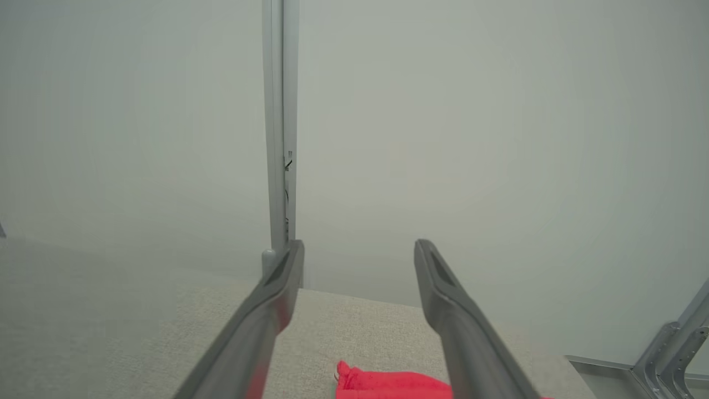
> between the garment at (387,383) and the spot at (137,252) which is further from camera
The spot at (137,252)
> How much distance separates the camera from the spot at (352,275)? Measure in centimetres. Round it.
About 70 centimetres
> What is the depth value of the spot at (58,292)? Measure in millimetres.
About 330 millimetres
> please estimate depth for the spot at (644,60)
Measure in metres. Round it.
About 0.48 metres
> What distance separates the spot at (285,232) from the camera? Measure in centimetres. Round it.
About 70 centimetres
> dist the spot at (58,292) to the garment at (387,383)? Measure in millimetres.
About 433 millimetres
